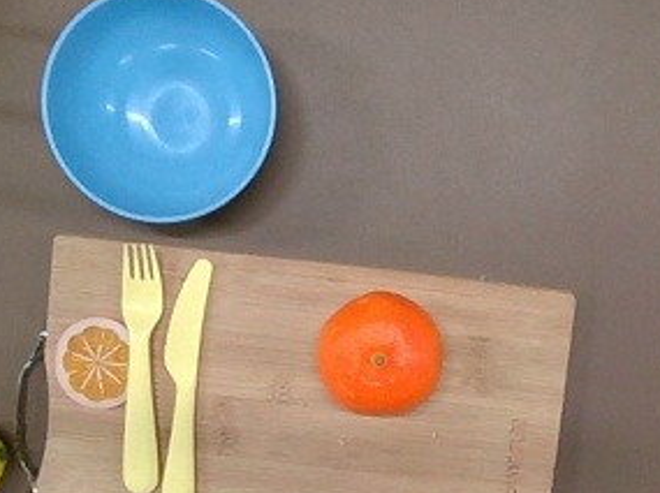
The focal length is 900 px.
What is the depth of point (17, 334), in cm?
57.8
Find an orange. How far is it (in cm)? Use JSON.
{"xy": [380, 341], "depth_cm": 51.2}
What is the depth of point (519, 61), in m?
0.566
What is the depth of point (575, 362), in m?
0.582
